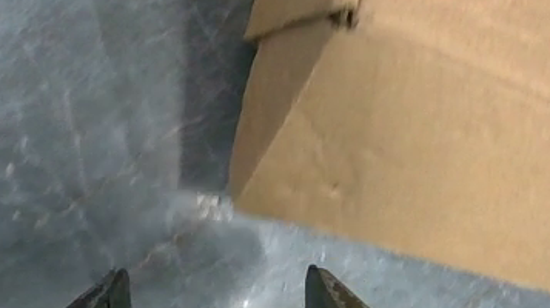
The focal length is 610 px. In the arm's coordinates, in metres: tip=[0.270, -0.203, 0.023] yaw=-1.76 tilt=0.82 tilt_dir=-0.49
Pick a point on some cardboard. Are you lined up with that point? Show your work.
Cardboard: at (478, 99)
Where the gripper would land, going straight down: (199, 276)
Error right in the image ≈ 0.045 m
Error up in the image ≈ 0.043 m
Image right, in the arm's axes = (cos(yaw), sin(yaw)) = (cos(-1.76), sin(-1.76)) = (-0.188, -0.982)
Image up, in the arm's axes = (-sin(yaw), cos(yaw)) = (0.982, -0.188)
Move = error right · image right + error up · image up = 0.045 · (-0.188, -0.982) + 0.043 · (0.982, -0.188) = (0.034, -0.052) m
New position = tip + move = (0.270, -0.203) + (0.034, -0.052) = (0.304, -0.255) m
Length of the move = √(0.034² + (-0.052)²) = 0.062 m
Lined up (within 0.02 m)? 0.062 ≥ 0.02, so no
